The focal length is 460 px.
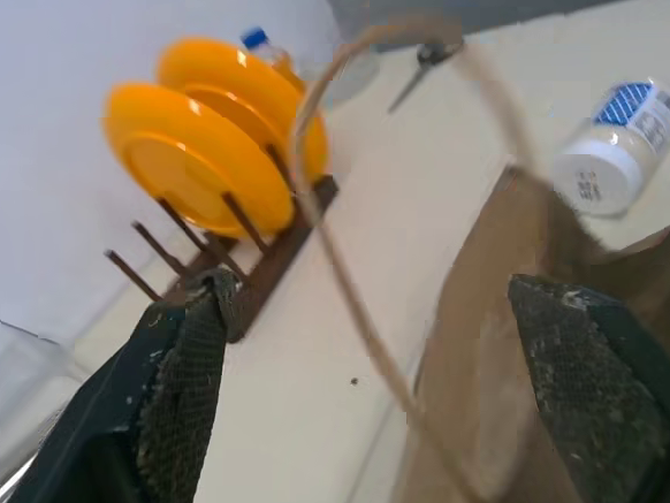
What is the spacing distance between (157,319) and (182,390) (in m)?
0.01

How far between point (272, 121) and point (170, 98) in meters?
0.11

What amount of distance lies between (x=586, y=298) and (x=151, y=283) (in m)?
0.53

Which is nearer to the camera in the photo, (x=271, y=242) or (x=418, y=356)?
(x=418, y=356)

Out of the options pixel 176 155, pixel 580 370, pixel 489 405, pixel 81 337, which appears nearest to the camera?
pixel 580 370

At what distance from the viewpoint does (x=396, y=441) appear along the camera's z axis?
0.27 m

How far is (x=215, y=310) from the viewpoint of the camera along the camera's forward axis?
0.296ft

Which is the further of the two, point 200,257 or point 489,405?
point 200,257

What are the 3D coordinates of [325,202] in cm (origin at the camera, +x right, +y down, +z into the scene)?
(-1.0, -5.1, 47.5)

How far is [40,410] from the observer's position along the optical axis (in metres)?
0.45

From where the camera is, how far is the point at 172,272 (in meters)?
0.54

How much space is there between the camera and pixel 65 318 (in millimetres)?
530

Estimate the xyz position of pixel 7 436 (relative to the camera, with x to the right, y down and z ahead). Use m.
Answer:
(-0.308, 0.175, 0.422)

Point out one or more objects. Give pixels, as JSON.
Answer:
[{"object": "upright handle", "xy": [344, 268]}]

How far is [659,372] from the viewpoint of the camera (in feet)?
0.21

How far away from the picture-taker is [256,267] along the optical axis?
1.402ft

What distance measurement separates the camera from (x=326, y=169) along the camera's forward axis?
537mm

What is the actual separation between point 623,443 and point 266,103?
420 millimetres
